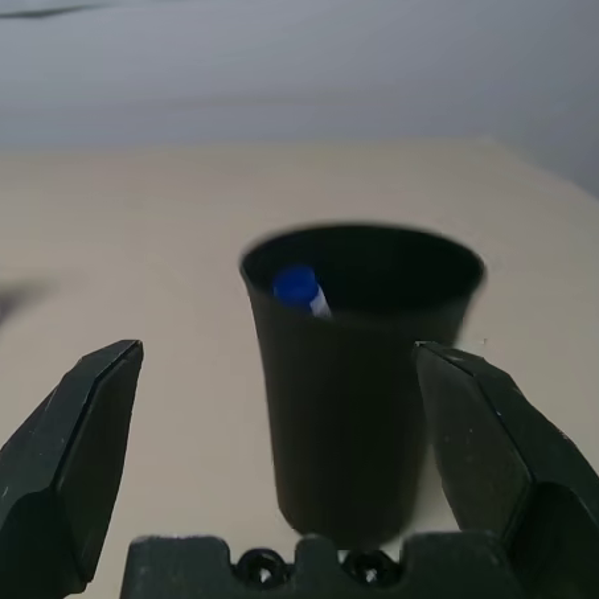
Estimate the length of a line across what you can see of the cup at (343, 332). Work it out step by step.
Actual size ≈ 13.4 cm
Edge pixels: (287, 521), (376, 225)
Size in pixels = √((376 - 287)² + (521 - 225)²) = 309 px
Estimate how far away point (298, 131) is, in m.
1.357
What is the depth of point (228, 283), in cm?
45.6
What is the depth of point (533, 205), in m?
0.613
